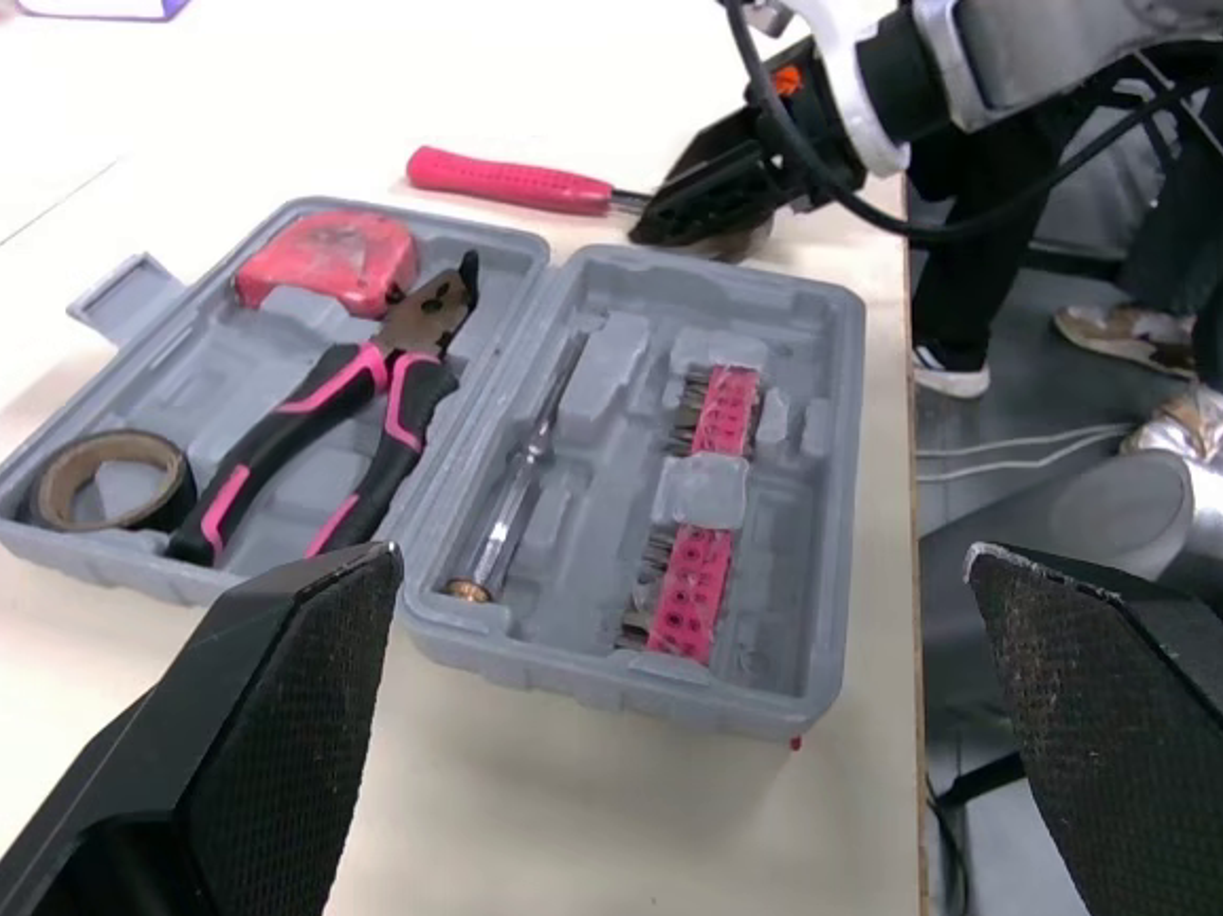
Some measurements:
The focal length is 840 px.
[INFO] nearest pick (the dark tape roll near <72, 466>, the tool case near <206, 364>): The dark tape roll
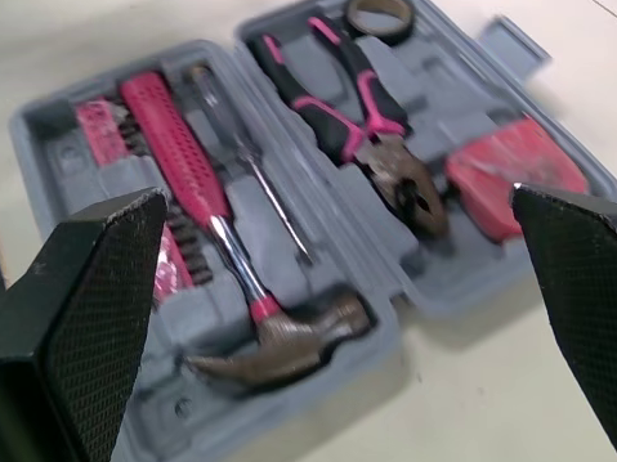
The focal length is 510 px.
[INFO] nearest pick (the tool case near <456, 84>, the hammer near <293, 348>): The hammer
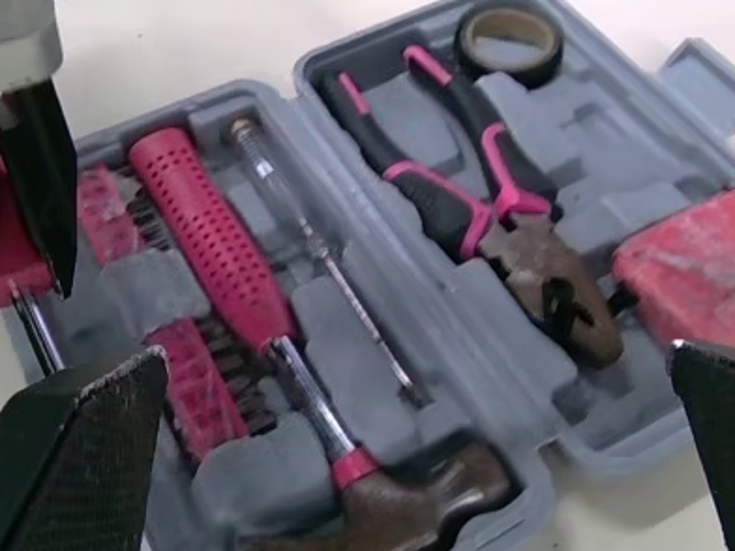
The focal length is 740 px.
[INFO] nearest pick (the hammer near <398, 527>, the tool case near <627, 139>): The hammer
